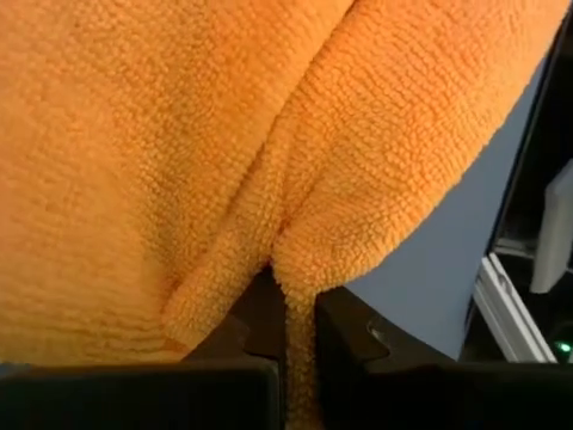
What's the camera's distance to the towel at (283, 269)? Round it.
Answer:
9 centimeters
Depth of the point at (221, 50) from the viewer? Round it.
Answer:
9 centimeters
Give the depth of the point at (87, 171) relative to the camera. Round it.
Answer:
8 centimeters
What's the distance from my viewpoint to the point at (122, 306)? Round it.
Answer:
9 centimeters
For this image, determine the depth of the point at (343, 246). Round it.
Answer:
9 centimeters
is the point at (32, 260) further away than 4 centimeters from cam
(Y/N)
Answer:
Y
